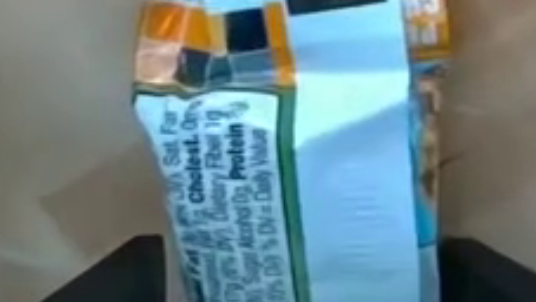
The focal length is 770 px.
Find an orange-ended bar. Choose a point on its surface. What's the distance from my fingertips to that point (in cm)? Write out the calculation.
Where the fingertips would meet: at (306, 270), depth ≈ 11.0 cm
Orange-ended bar: at (301, 272), depth ≈ 9.5 cm
Ahead = object depth - fingertip depth = 9.5 - 11.0 = -1.5 cm
Right of the fingertips ≈ -0.2 cm
Down from the fingertips ≈ -0.2 cm
Straight-line distance = √(ahead² + right² + down²) = √((-1.5)² + (-0.2)² + (-0.2)²) = 1.5 cm
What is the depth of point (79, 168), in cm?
11.4
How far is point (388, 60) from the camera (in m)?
0.085
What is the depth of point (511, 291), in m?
0.086
